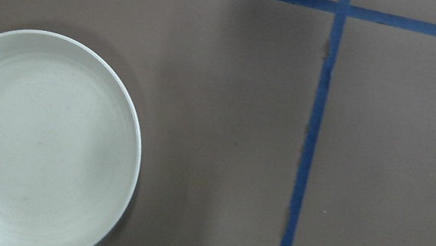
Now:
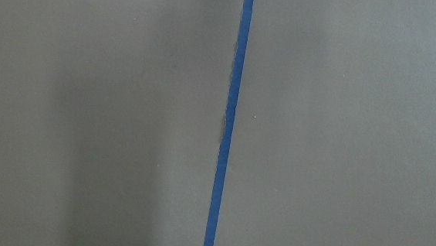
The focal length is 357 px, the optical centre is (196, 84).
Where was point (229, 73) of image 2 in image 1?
[297, 157]
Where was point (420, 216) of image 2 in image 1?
out of view
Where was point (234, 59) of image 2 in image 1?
[304, 142]
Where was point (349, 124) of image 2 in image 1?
[434, 230]
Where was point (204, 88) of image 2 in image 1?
[267, 172]
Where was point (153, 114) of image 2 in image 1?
[206, 196]
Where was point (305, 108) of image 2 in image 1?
[383, 207]
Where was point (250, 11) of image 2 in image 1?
[326, 90]
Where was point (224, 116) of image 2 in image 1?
[288, 207]
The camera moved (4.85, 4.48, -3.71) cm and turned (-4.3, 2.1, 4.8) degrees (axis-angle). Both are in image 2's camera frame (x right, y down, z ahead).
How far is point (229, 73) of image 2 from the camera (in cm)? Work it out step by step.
Same point in image 1: (297, 157)
Lens distortion: small
Without the rotation = (297, 157) rotated by (4.3, -2.1, -4.8) degrees = (286, 121)
Disparity in x = 286 - 229 = 57 px
Pixels from centre = 286 - 196 = 90 px
Depth = (focal length * move right - pixels from centre * move ahead) / disparity = (357 * 4.85 - 90 * (-3.71)) / 57 = (1731.45 - (-333.9)) / 57 = 2065.35 / 57 = 36.2 cm
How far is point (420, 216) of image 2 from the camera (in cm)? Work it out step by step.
Same point in image 1: out of view, so can't triangulate
Estimated depth ≈ 35.6 cm
